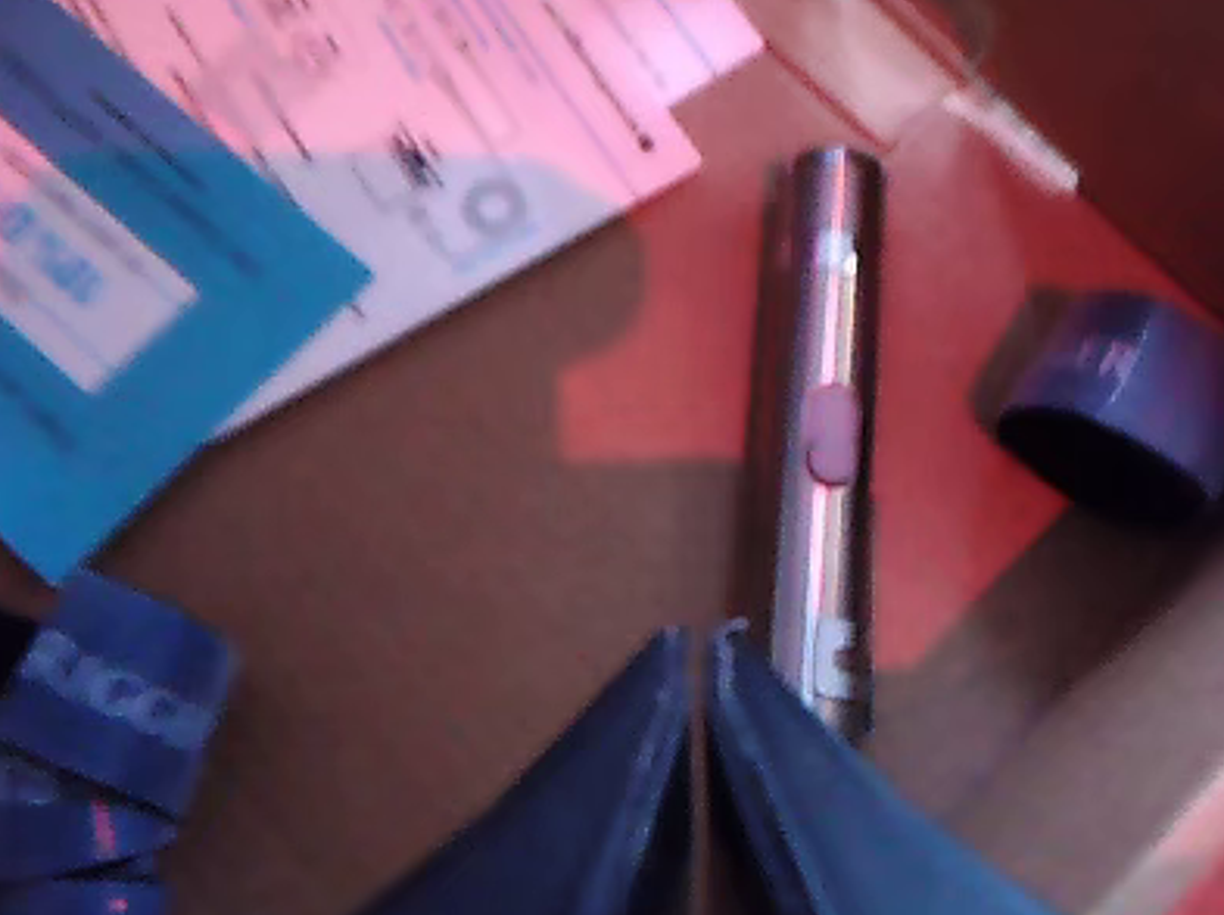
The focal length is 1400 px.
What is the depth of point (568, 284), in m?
0.22
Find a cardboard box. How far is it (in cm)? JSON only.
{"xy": [1125, 14], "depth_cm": 19.4}
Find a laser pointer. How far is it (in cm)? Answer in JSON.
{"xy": [814, 427], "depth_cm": 19.7}
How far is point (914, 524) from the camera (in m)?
0.21
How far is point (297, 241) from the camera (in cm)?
21.4
